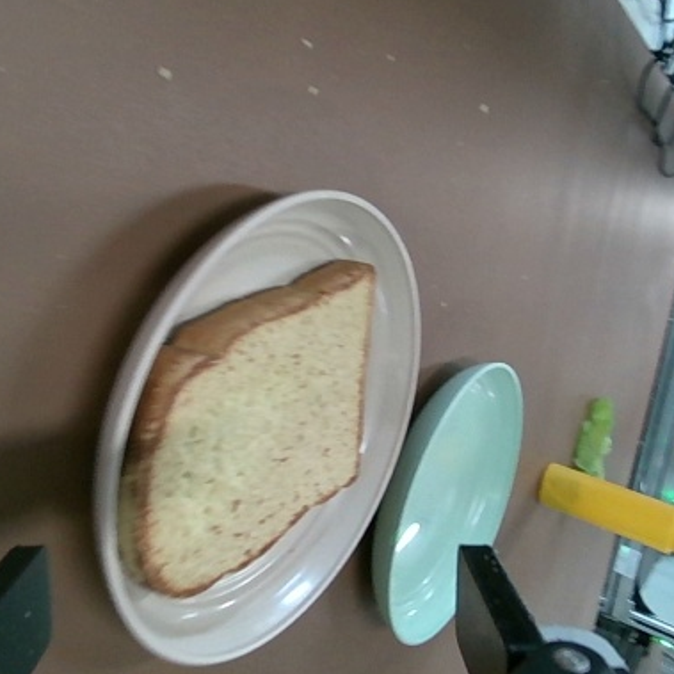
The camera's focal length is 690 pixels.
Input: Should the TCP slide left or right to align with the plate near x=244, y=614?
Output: Left
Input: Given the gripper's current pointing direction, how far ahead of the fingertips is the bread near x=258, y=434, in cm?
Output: 10.6 cm
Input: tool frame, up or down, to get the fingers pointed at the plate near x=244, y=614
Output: Down
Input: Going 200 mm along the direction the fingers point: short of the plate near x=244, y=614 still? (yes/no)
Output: No
